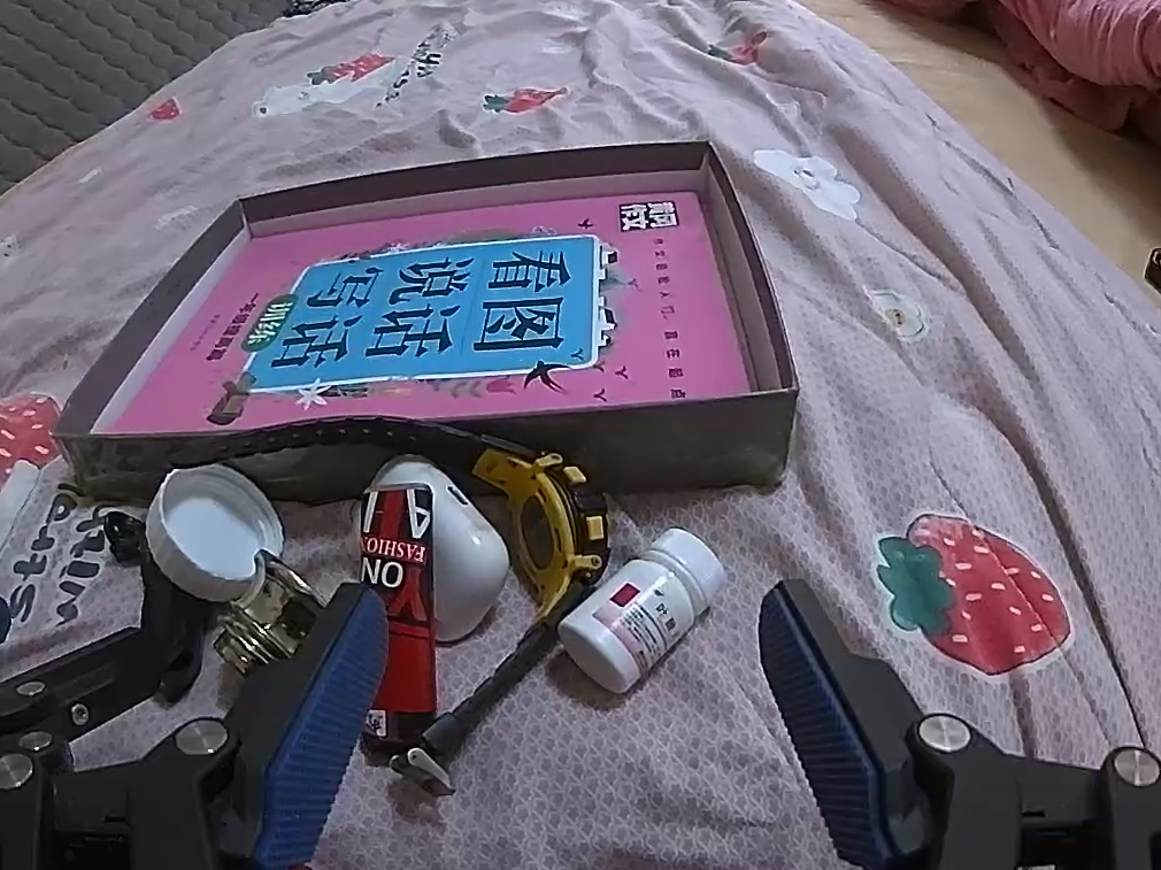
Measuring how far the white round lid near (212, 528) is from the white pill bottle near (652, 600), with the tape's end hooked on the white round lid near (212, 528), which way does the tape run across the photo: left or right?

right

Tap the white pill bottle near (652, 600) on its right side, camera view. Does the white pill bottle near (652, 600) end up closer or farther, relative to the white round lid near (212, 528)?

closer

